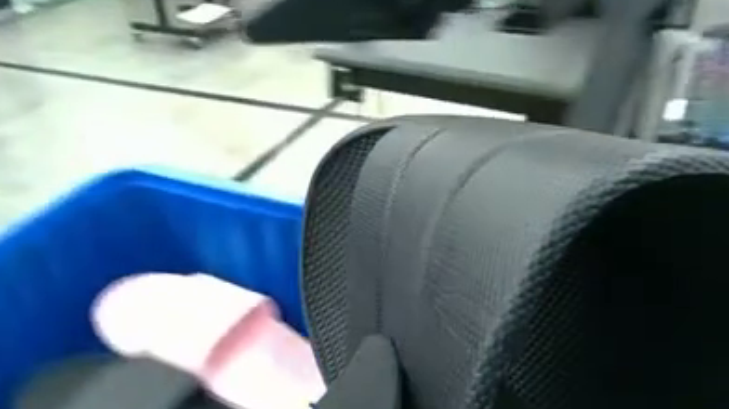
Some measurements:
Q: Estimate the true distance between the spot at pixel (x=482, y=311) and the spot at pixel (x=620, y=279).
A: ~8.6 centimetres
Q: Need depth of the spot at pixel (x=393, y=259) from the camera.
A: ~11.0 centimetres
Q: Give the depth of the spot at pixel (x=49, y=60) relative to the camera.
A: ~428.1 centimetres
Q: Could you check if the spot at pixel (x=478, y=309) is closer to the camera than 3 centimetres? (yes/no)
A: No
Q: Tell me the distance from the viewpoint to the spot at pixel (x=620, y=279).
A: ~14.6 centimetres
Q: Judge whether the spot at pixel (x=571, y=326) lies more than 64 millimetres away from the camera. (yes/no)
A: Yes
